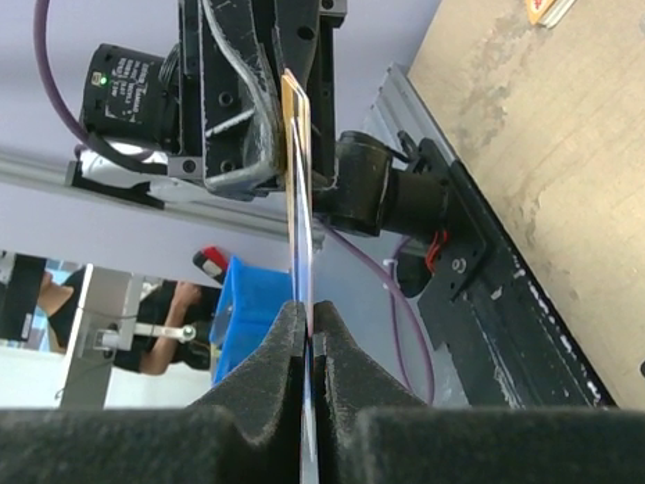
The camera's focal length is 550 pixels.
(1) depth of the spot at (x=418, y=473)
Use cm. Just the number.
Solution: 3.2
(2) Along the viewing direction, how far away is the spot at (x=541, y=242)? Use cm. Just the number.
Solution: 42.1
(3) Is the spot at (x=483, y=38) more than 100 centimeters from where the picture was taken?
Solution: no
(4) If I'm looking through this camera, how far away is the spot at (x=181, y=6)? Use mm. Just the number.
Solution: 250
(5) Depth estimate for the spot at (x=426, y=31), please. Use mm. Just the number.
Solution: 736
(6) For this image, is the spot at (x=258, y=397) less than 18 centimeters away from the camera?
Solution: yes
